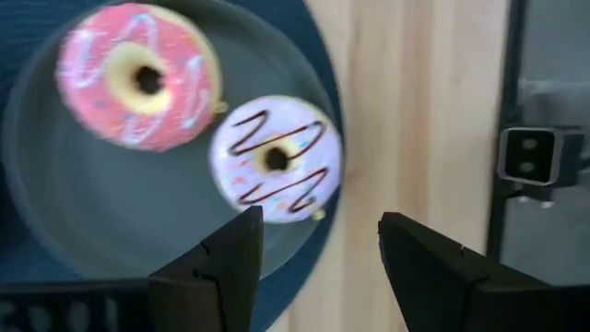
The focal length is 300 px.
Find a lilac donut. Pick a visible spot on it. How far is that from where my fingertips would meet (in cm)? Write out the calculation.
Where the fingertips would meet: at (325, 221), depth ~ 11.0 cm
Lilac donut: at (275, 159), depth ~ 18.6 cm
Ahead = object depth - fingertip depth = 18.6 - 11.0 = 7.6 cm
Right of the fingertips ~ -2.4 cm
Down from the fingertips ~ -2.5 cm
Distance = sqrt(ahead**2 + right**2 + down**2) = sqrt(7.6**2 + (-2.4)**2 + (-2.5)**2) = 8.4 cm
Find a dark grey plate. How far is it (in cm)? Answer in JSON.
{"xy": [110, 212], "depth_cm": 18.6}
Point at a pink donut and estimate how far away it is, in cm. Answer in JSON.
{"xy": [138, 78], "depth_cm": 16.7}
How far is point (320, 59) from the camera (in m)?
0.205
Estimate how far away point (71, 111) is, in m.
0.181
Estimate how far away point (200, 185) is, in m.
0.204
